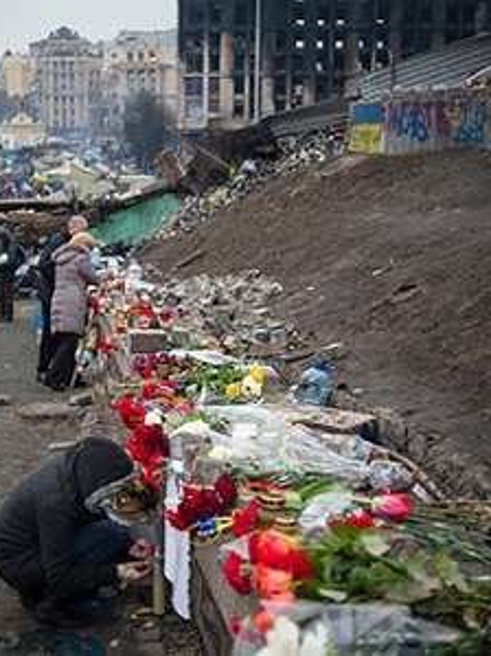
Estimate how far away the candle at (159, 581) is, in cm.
499.2
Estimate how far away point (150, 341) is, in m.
8.492
